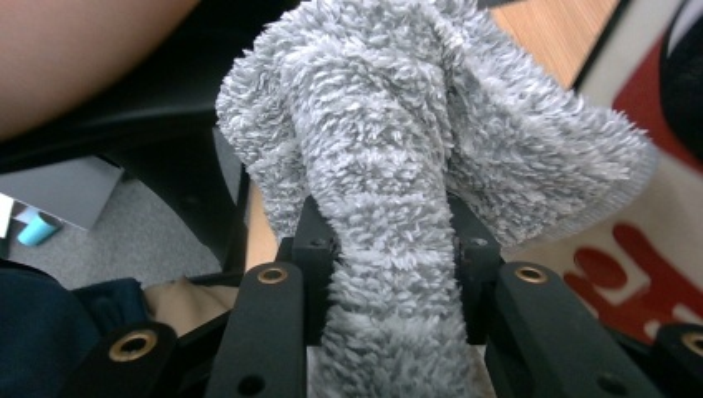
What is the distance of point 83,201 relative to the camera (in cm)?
121.9

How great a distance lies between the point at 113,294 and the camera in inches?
12.16

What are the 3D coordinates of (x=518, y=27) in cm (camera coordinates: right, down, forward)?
(15.0, -15.4, 31.8)

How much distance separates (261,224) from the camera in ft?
0.980

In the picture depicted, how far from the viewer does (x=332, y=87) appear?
87 mm

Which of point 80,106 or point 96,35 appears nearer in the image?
point 96,35

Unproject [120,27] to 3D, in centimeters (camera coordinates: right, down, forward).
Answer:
(-13.0, -9.8, 20.2)

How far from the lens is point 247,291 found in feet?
0.223

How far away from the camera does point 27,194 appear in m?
1.078

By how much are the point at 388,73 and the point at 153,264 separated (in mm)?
1219

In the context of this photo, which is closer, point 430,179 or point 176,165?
point 430,179

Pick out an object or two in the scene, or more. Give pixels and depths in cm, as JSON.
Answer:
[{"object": "cloth", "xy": [390, 150], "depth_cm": 8.4}]

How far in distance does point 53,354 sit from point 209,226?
197 mm

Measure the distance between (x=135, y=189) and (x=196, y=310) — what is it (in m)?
1.232

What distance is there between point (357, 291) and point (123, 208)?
1.425m

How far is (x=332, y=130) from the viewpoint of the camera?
0.086m

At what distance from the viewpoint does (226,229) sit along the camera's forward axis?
40.5cm
